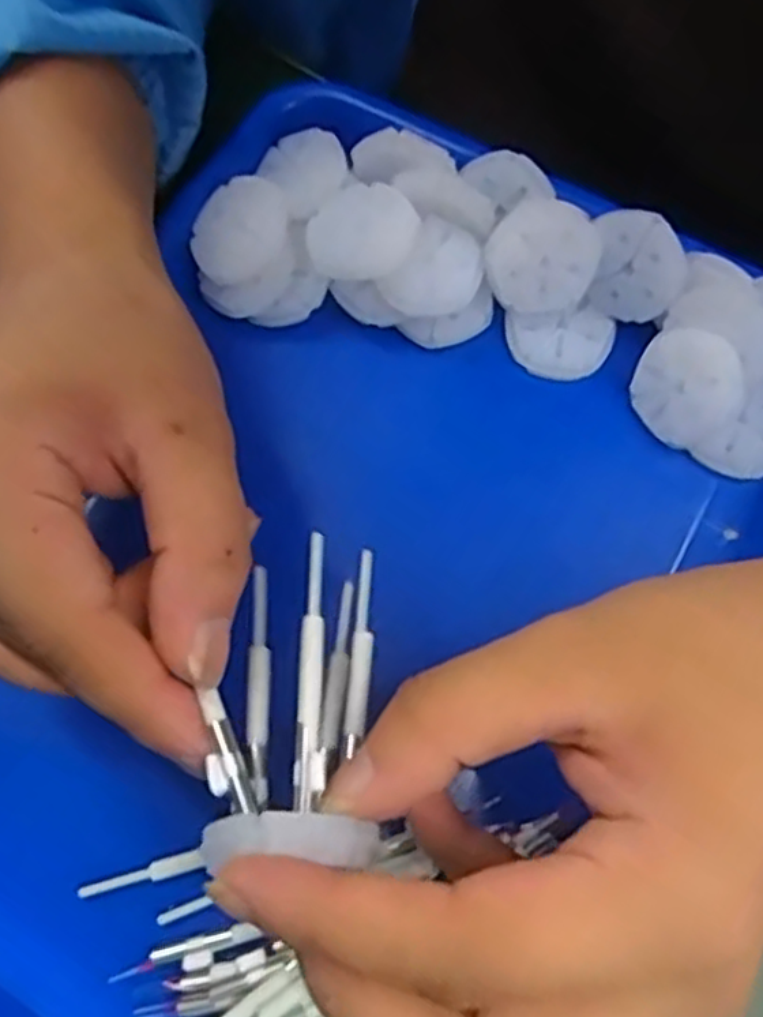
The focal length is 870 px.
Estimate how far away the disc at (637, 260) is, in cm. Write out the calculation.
Opposite edges: (636, 210), (637, 324)
True size ≈ 3.9 cm
Size in the image = √((637 - 636)² + (324 - 210)²) = 114 px
Distance = focal length · true size / size in the image = 870 · 3.9 / 114 = 29.8 cm
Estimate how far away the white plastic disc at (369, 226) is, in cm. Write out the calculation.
Opposite edges: (305, 232), (418, 232)
True size ≈ 4.0 cm
Size in the image = 418 - 305 = 113 px
Distance = focal length · true size / size in the image = 870 · 4.0 / 113 = 30.8 cm
